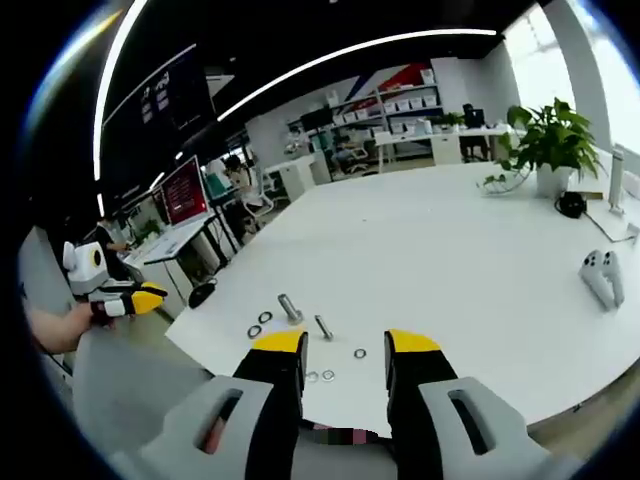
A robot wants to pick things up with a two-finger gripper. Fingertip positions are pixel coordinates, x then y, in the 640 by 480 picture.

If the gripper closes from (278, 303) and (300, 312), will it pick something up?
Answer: Yes

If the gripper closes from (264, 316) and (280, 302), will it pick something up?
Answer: No

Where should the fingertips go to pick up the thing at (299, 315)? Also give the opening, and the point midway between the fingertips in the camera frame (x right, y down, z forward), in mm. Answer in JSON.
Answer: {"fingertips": [[276, 307], [302, 308]], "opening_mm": 60, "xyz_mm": [-91, 127, 376]}

